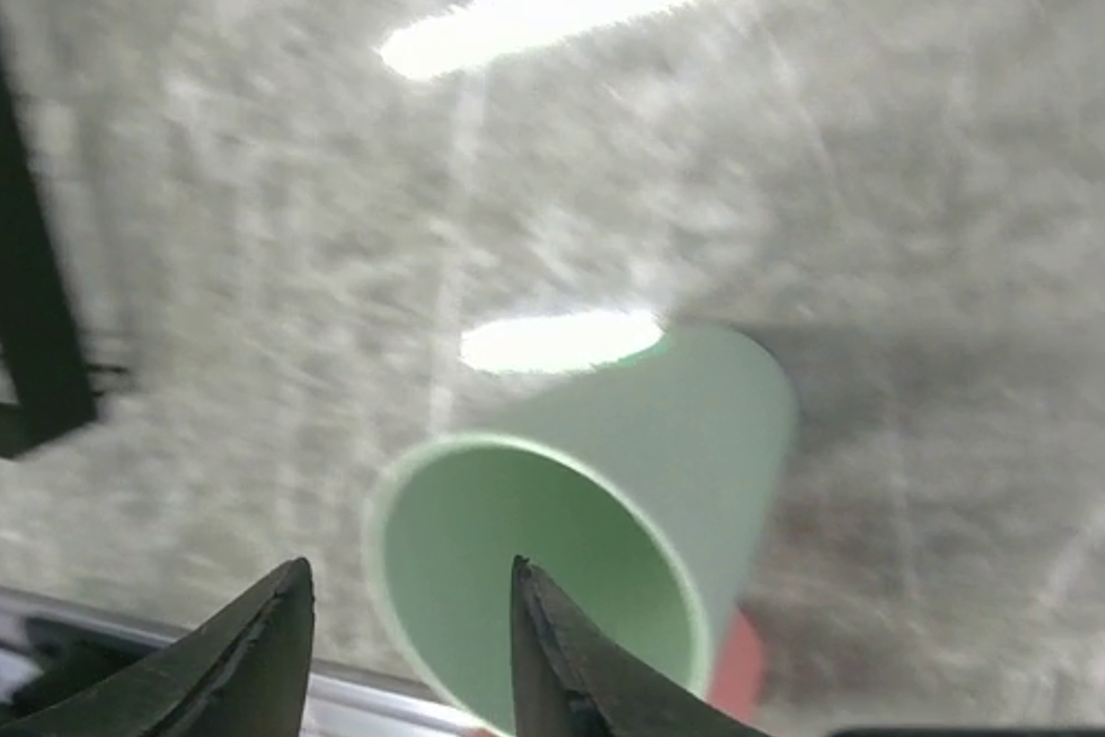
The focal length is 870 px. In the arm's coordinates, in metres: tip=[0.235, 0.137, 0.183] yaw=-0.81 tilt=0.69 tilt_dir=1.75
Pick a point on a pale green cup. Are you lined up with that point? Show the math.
Pale green cup: pixel (630, 479)
Where the gripper would land if lowered straight down: (646, 388)
Offset right in the picture ≈ 0.018 m
Offset up in the picture ≈ 0.003 m
Picture right, in the arm's axes = (cos(yaw), sin(yaw)) = (cos(-0.81), sin(-0.81)) = (0.689, -0.724)
Picture up, in the arm's axes = (-sin(yaw), cos(yaw)) = (0.724, 0.689)
Move = offset right · picture right + offset up · picture up = 0.018 · (0.689, -0.724) + 0.003 · (0.724, 0.689) = (0.015, -0.011) m
New position = tip + move = (0.235, 0.137) + (0.015, -0.011) = (0.250, 0.126) m
Distance to move = √(0.015² + (-0.011)²) = 0.019 m
Lined up (within 0.02 m)? 0.019 < 0.02, so yes
